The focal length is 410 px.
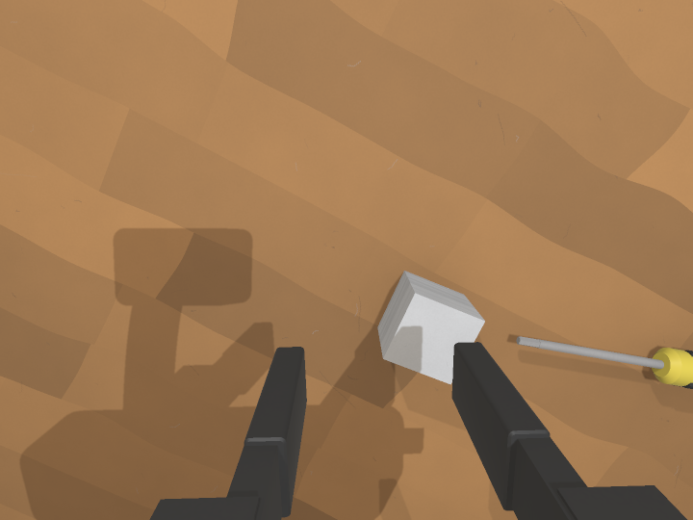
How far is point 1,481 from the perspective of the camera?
0.773 feet

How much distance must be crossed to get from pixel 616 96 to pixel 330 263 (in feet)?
0.484

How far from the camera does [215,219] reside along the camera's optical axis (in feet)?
0.644

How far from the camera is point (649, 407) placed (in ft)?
0.731

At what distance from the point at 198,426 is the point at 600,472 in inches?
8.89

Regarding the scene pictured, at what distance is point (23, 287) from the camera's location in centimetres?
20.5

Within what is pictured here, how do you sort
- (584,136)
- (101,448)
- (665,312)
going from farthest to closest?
(101,448), (665,312), (584,136)

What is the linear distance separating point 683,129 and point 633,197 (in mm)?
35

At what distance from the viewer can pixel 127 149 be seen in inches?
7.40

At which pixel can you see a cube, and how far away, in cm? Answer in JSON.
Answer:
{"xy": [426, 326], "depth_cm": 17.5}

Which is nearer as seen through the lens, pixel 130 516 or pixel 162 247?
pixel 162 247

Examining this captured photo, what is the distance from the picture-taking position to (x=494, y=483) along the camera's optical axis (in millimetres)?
95

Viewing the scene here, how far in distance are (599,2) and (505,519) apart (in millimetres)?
269

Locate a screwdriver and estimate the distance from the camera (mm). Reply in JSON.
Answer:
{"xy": [661, 363], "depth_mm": 203}

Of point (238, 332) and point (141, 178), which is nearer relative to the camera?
point (141, 178)

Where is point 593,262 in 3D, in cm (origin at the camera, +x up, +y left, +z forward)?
(-0.1, -12.0, 20.2)

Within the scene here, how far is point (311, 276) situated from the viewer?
8.02 inches

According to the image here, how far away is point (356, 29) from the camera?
0.175 m

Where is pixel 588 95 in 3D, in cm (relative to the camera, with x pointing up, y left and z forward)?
(7.2, -10.6, 18.2)
